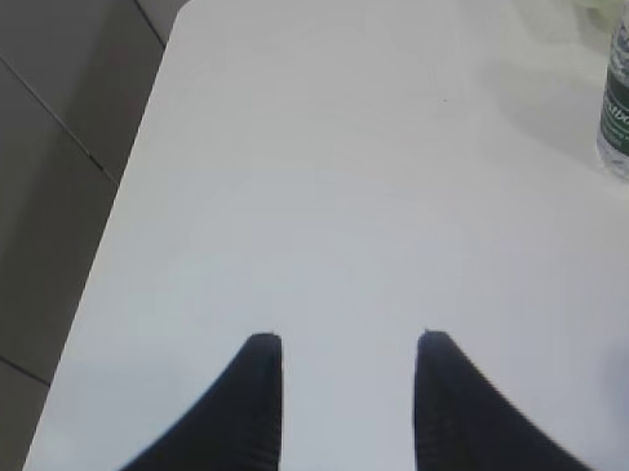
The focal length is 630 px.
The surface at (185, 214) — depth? about 486 mm
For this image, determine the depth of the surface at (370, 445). about 355 mm
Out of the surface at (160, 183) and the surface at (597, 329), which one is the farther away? the surface at (160, 183)
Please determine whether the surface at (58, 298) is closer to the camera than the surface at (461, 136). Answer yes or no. no
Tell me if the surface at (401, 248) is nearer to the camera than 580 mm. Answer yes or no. yes
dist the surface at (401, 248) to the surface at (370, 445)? about 127 mm
